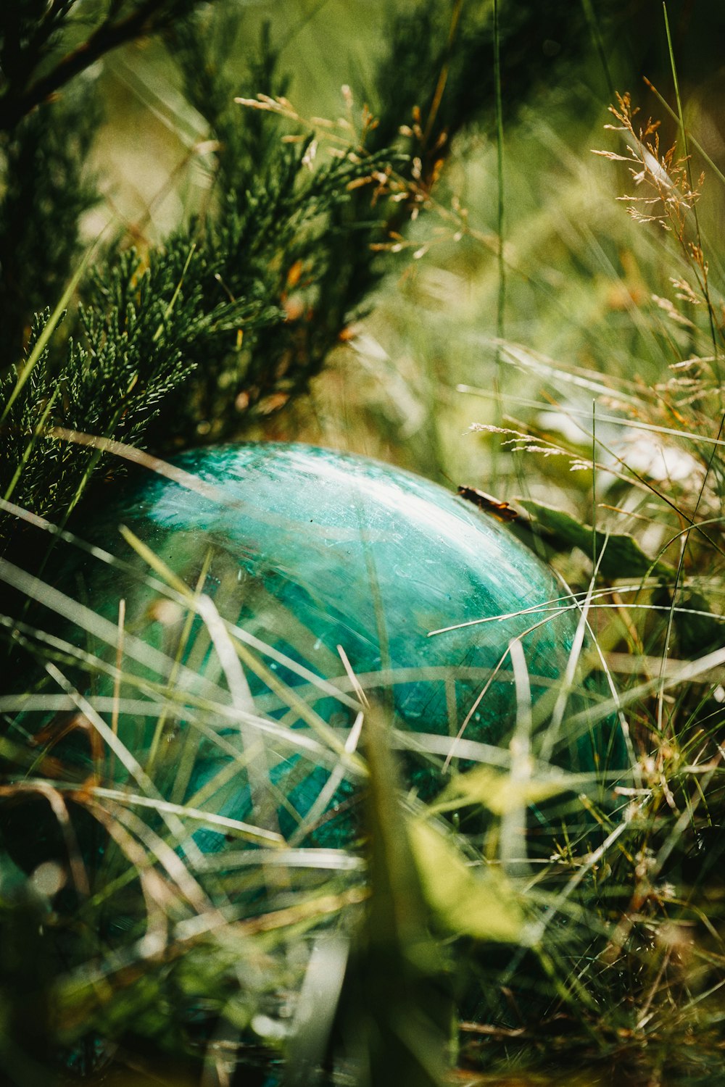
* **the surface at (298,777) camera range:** 34.1cm
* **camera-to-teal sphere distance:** 36.2cm
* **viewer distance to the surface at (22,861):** 33.6cm
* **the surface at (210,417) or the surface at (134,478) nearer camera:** the surface at (134,478)
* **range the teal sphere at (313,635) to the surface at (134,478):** 12.8cm
